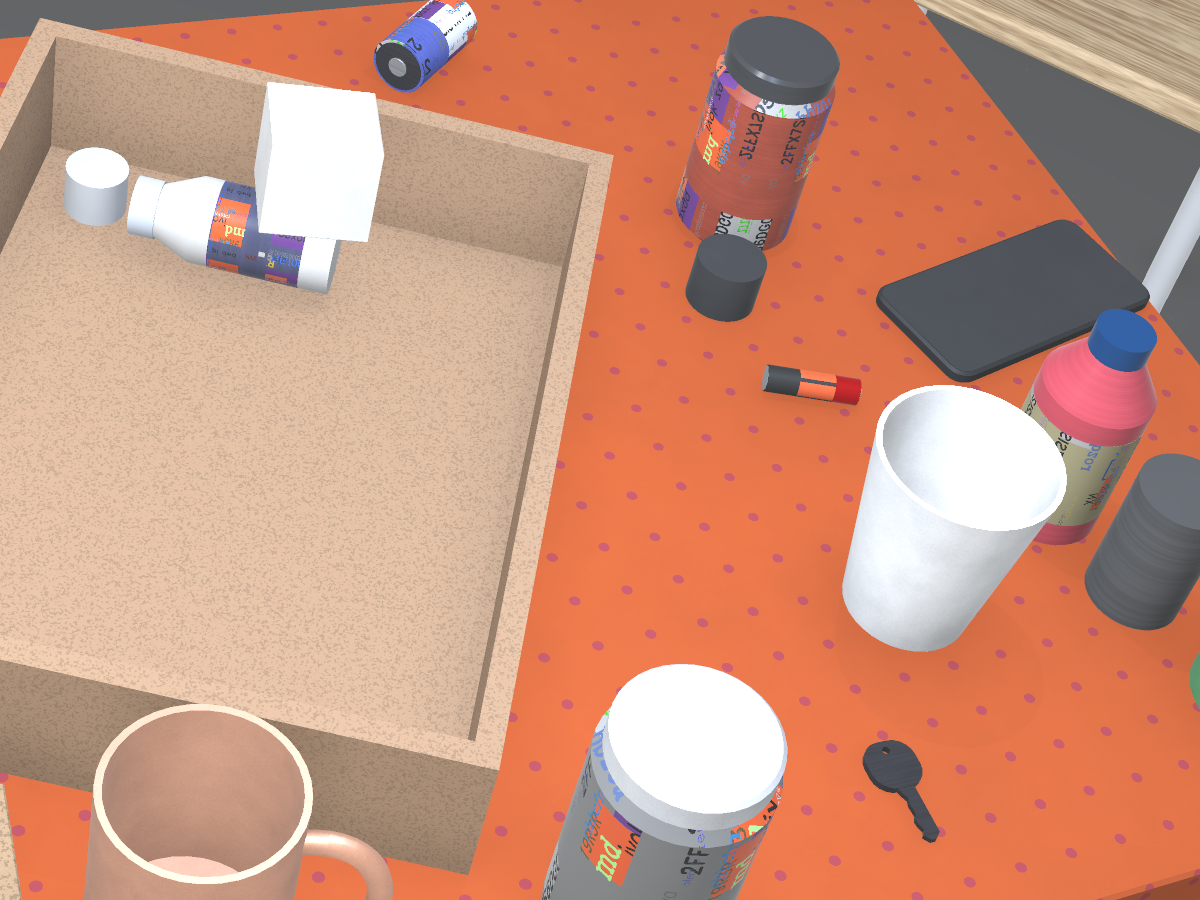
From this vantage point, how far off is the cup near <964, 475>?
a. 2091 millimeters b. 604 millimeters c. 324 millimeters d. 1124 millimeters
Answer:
d
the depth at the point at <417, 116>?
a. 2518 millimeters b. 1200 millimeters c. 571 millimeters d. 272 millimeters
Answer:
b
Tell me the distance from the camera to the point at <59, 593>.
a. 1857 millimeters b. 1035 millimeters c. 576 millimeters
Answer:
b
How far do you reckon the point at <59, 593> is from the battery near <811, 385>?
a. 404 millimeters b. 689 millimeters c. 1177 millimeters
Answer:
a
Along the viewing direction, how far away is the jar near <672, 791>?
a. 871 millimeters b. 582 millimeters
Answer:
a
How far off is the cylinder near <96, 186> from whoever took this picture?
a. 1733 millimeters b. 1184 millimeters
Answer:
b
